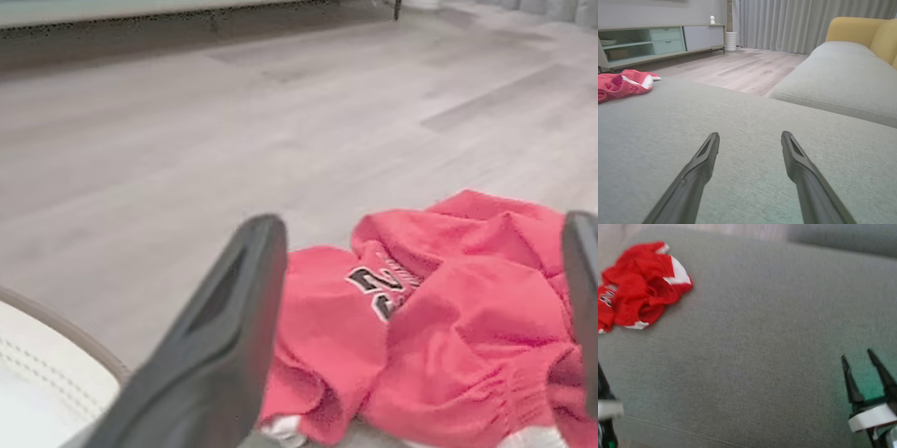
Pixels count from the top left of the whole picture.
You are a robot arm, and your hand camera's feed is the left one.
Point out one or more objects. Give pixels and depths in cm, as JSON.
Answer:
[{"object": "white basket", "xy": [38, 365], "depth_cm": 72.2}]

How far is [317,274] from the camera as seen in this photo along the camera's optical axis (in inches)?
13.31

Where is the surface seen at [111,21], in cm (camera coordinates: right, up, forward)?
(-60.9, 67.4, 242.4)

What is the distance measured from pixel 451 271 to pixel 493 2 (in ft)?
12.561

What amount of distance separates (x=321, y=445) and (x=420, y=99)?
1780mm

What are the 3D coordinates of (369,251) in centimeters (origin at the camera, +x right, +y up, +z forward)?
(3.6, -1.4, 35.8)

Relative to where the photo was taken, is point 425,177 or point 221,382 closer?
point 221,382

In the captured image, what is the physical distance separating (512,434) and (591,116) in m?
1.986

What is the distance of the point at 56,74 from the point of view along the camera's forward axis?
1.861 meters

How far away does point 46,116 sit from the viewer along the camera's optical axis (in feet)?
5.251

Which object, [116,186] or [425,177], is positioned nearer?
[116,186]

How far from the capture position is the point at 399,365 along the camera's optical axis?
1.016 ft

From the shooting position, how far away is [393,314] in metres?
0.323

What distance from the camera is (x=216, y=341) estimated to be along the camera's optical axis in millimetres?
84

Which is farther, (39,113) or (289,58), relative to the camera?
(289,58)

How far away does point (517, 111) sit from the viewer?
2.005m

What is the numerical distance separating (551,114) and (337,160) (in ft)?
2.769

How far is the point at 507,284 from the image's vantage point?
331 mm
